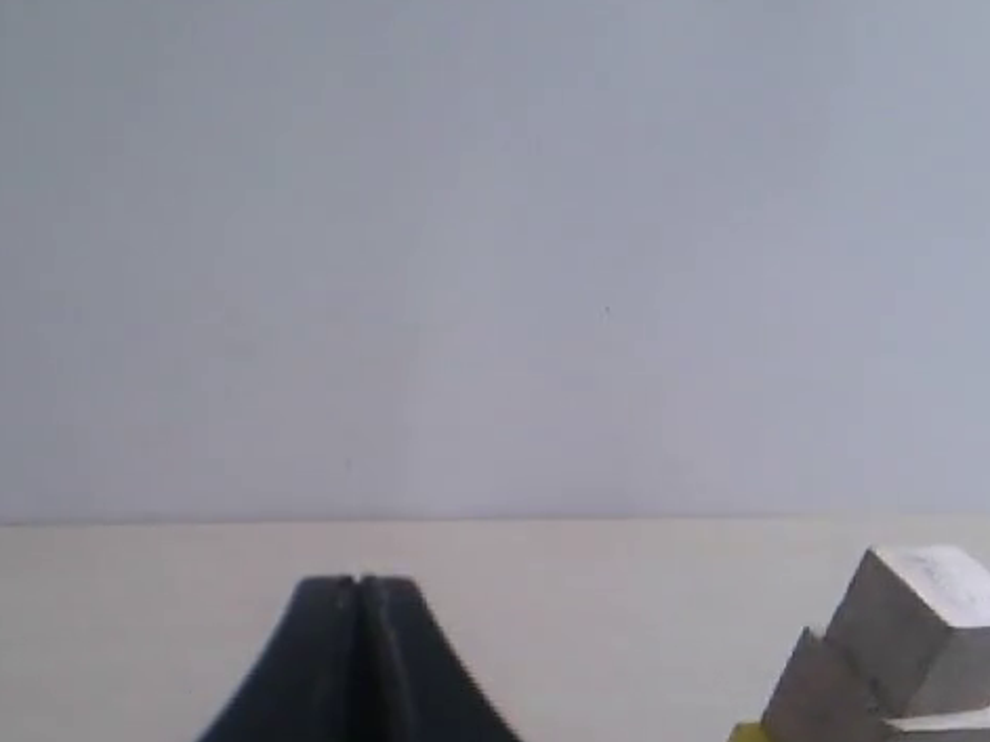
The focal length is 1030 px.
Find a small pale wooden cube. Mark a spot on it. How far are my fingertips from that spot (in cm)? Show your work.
Where the fingertips would meet: pixel (369, 653), depth ~ 12.0 cm
Small pale wooden cube: pixel (932, 629), depth ~ 32.7 cm
Ahead = object depth - fingertip depth = 32.7 - 12.0 = 20.7 cm
Right of the fingertips ~ 17.9 cm
Down from the fingertips ~ 4.7 cm
Distance = sqrt(ahead**2 + right**2 + down**2) = sqrt(20.7**2 + 17.9**2 + 4.7**2) = 27.8 cm
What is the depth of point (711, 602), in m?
0.693
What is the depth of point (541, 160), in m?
0.591
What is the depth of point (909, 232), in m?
0.679
